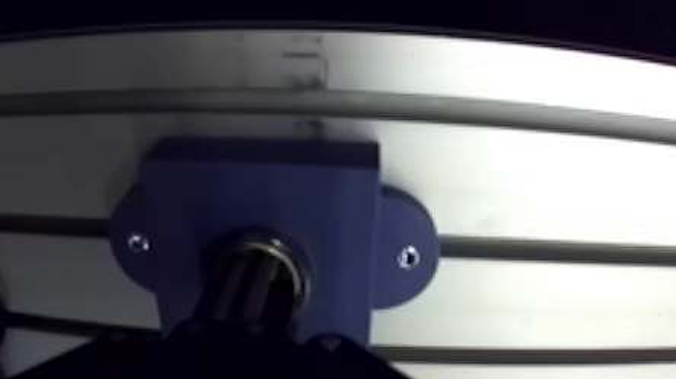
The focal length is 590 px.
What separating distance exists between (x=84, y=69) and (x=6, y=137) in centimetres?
4.7

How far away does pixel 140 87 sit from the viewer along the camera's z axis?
0.19 metres

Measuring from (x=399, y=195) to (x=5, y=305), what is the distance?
18.4 cm

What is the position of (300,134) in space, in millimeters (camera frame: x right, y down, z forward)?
(-12, -18, 193)

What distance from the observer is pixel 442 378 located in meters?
0.23

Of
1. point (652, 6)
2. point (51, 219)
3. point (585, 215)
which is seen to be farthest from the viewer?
point (51, 219)

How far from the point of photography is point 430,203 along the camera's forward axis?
0.20m

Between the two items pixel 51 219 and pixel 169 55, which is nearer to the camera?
pixel 169 55

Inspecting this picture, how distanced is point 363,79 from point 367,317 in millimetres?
77

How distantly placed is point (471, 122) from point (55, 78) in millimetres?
147

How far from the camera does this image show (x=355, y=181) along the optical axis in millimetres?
173

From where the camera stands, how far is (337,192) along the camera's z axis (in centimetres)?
17.4

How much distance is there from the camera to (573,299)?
0.21m

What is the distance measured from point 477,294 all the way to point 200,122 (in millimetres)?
119

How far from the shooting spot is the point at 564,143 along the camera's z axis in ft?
0.62

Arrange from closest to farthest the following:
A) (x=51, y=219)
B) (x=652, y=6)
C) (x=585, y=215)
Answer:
1. (x=652, y=6)
2. (x=585, y=215)
3. (x=51, y=219)

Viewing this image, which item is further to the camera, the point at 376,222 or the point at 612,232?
the point at 612,232

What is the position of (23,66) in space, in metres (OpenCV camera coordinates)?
(-0.115, -0.047, 0.189)

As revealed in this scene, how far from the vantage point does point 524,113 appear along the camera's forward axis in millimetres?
190

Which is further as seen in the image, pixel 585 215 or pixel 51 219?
pixel 51 219

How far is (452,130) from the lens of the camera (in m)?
0.19

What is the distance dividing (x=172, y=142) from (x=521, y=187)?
0.393ft

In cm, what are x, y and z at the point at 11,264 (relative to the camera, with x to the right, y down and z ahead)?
(-14.2, 3.0, 22.3)
